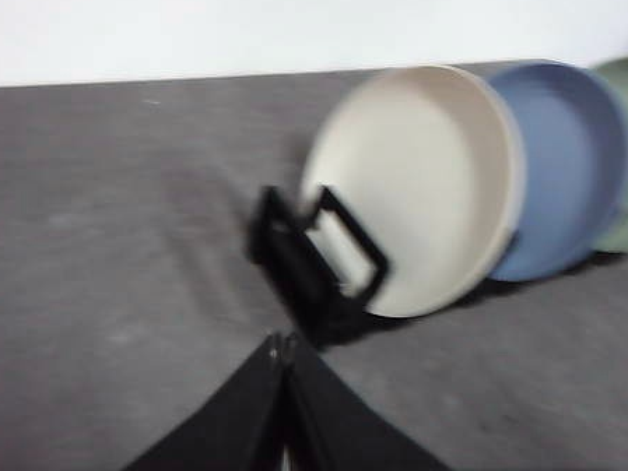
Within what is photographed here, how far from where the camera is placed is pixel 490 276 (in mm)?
560

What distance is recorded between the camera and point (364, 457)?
0.271 ft

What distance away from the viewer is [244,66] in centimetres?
79.5

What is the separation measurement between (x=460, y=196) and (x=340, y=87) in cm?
40.2

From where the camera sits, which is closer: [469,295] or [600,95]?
[600,95]

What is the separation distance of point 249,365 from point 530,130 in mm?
530

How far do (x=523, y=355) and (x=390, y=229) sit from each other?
0.15 m

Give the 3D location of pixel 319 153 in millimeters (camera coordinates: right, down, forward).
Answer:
(5, -74, 565)

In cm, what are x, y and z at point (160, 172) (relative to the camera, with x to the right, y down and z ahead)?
(-15.2, -6.2, 62.1)

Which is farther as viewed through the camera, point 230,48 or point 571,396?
point 230,48

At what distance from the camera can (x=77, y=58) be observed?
682mm

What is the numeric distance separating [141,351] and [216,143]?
0.29 m

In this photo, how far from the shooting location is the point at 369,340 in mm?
519

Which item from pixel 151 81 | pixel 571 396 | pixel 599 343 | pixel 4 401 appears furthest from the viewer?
pixel 151 81

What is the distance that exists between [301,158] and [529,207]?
0.820 feet

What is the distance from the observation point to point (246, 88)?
0.79 meters

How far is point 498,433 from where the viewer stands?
481 millimetres

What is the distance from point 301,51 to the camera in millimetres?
822

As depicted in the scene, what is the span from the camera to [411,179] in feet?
1.74

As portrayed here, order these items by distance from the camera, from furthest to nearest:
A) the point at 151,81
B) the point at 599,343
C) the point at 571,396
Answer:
the point at 151,81 > the point at 599,343 > the point at 571,396

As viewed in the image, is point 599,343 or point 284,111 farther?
point 284,111

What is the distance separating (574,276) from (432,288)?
0.23 metres

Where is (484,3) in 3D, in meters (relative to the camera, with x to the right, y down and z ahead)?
(0.238, -0.326, 0.901)
